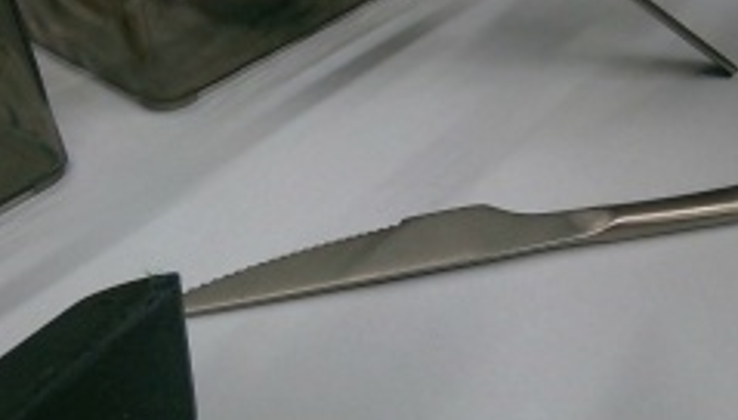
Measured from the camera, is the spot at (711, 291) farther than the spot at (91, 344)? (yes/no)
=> Yes.
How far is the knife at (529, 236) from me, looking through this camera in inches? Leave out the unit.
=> 7.4
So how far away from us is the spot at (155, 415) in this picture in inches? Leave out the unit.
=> 3.2
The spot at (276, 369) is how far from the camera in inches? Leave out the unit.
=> 6.2
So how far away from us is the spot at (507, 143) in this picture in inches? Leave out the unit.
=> 8.8
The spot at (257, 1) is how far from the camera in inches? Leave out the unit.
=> 9.3
